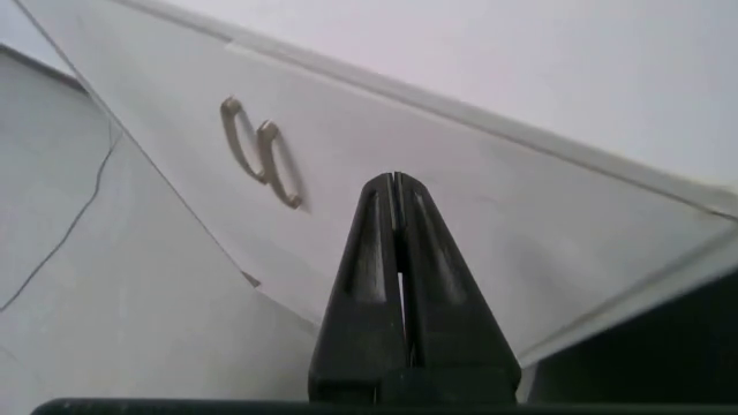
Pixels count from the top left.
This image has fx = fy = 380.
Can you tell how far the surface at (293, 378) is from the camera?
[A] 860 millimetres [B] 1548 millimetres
A
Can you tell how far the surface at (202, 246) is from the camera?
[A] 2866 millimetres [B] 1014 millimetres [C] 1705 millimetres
B
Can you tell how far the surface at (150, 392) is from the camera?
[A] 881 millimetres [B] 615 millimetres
A
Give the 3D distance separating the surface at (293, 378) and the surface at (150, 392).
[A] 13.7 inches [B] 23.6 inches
A
